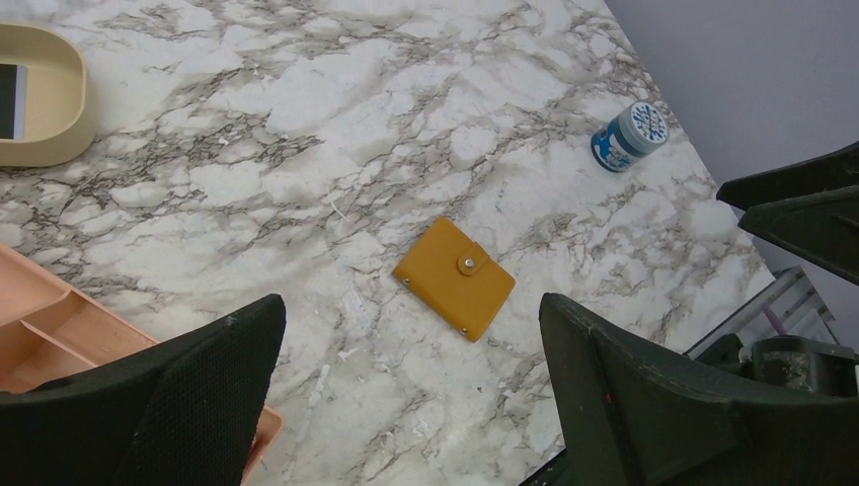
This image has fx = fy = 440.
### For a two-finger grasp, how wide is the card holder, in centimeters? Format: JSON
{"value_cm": 10.4}

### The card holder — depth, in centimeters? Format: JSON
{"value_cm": 42.3}

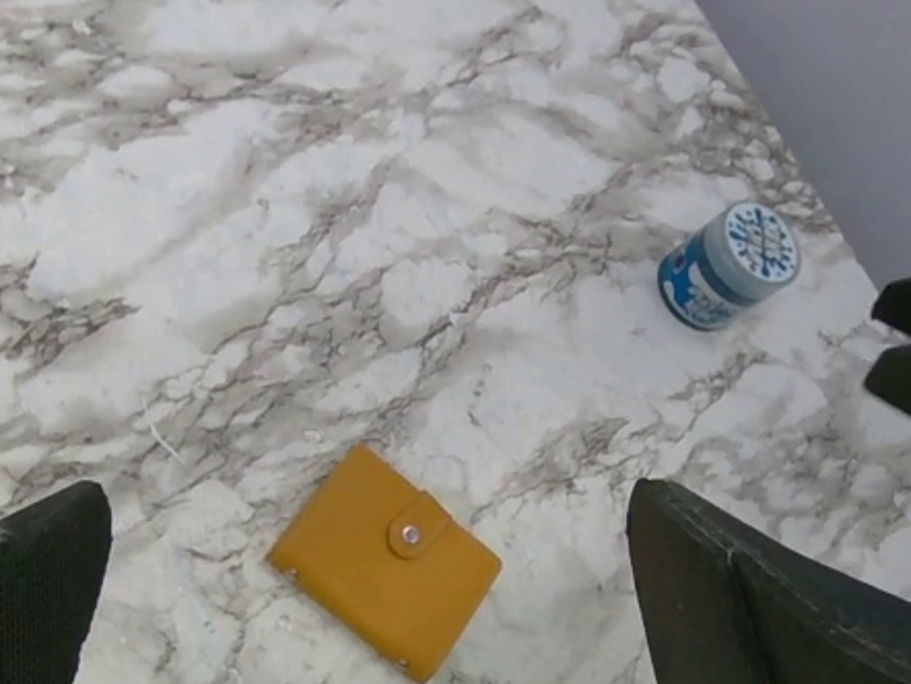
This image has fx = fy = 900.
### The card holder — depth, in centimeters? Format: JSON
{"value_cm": 46.1}

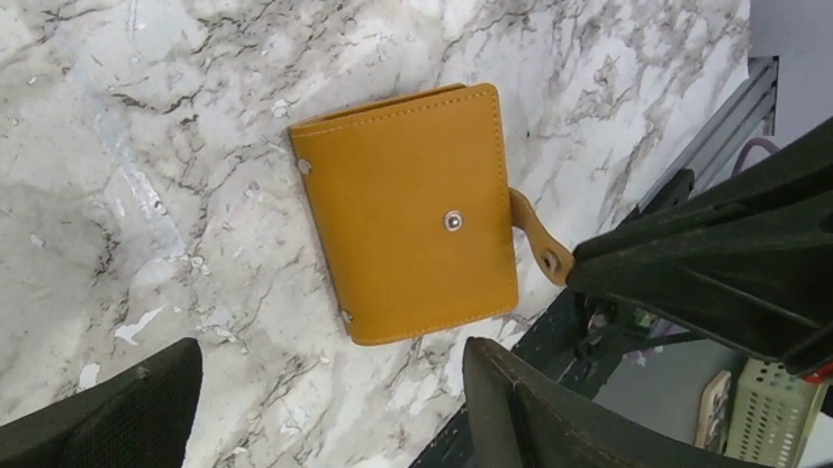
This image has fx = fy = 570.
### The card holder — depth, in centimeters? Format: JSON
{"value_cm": 23.4}

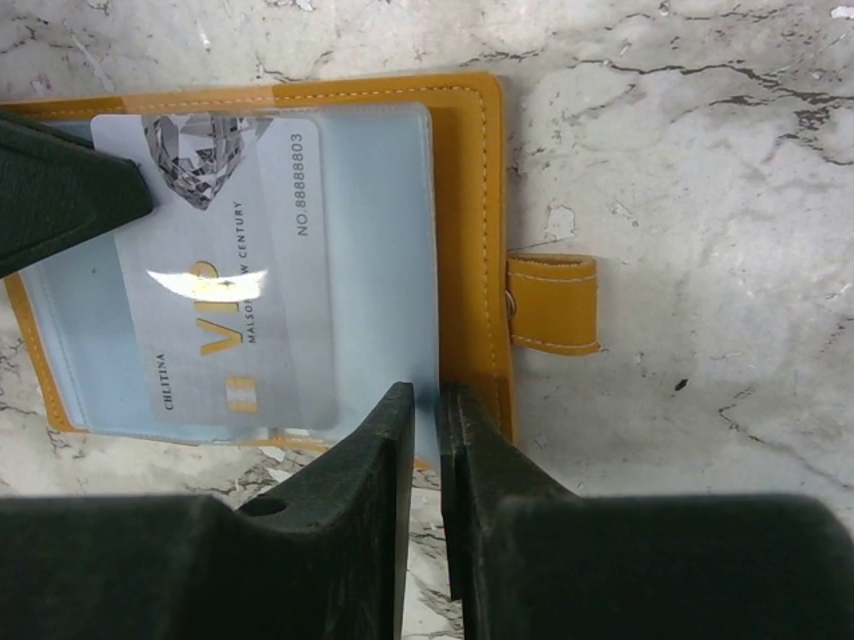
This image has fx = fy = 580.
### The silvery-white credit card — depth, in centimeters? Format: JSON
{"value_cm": 15.0}

